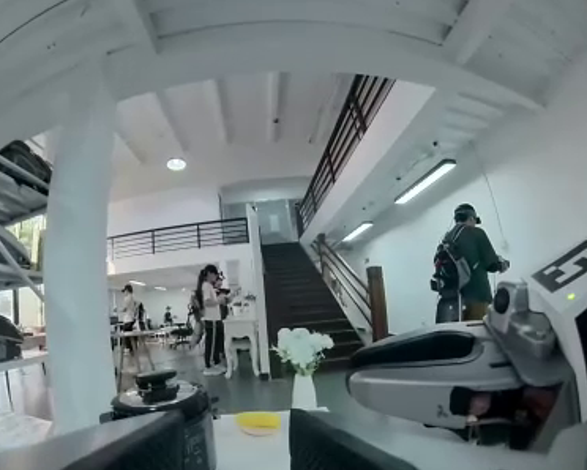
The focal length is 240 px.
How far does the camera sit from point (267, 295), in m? 2.80 meters
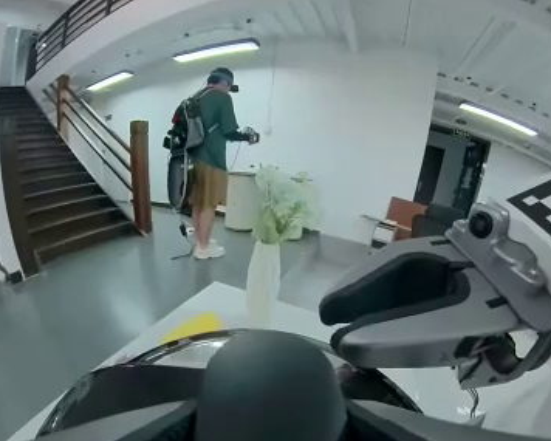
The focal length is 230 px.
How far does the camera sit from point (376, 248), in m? 2.56 meters
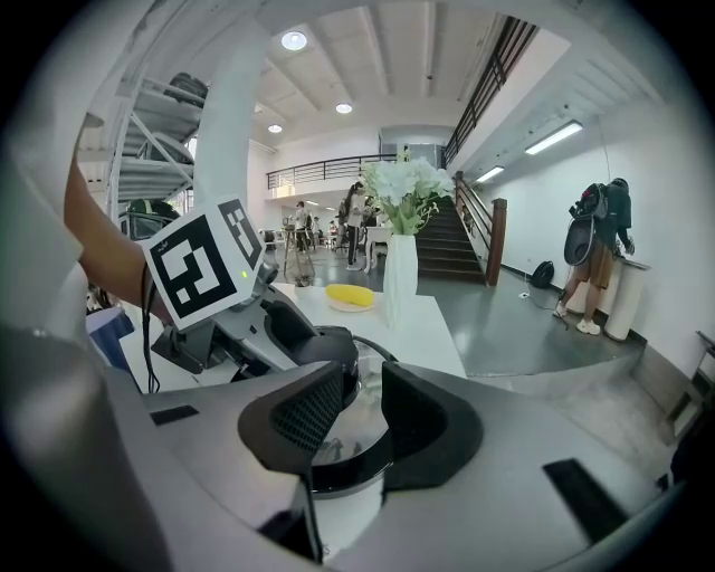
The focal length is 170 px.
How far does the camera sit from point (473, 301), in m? 1.80 meters
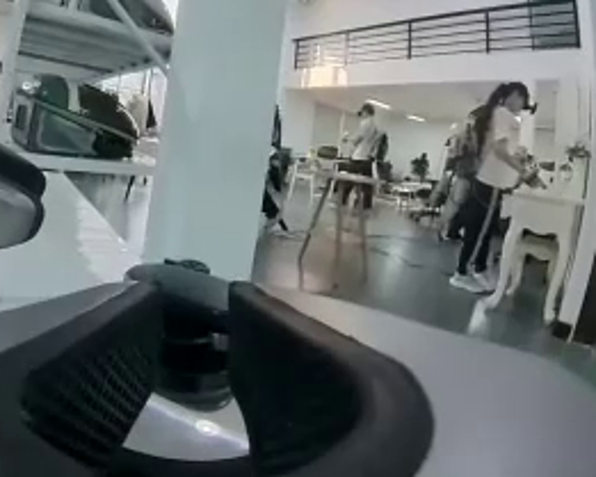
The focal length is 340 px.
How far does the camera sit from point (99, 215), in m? 1.71 meters
